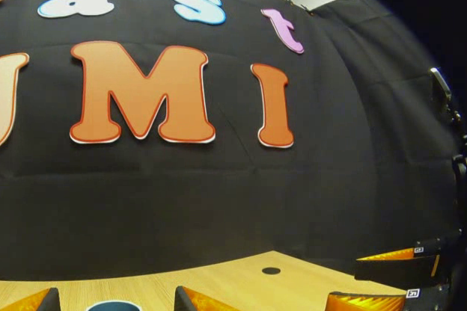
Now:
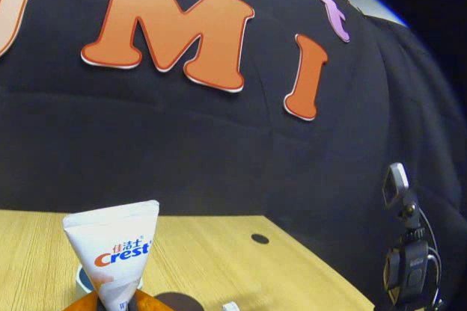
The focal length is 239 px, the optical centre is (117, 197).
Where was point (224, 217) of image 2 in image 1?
[235, 262]
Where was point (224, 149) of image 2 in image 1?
[214, 197]
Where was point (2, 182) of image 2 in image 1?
[19, 253]
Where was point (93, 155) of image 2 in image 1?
[95, 222]
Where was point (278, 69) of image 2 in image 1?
[244, 106]
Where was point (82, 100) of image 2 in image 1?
[78, 175]
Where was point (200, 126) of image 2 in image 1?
[185, 181]
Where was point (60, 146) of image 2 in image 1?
[66, 218]
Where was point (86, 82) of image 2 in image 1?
[79, 159]
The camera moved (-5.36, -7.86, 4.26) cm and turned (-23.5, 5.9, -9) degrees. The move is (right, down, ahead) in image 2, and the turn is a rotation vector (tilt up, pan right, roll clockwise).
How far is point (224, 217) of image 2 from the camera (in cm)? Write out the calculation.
In image 1: (235, 262)
Lens distortion: too large to triangulate
Depth by eye ~ 65.0 cm
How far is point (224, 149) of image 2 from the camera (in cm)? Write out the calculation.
In image 1: (214, 197)
Lens distortion: too large to triangulate
Depth by eye ~ 55.8 cm
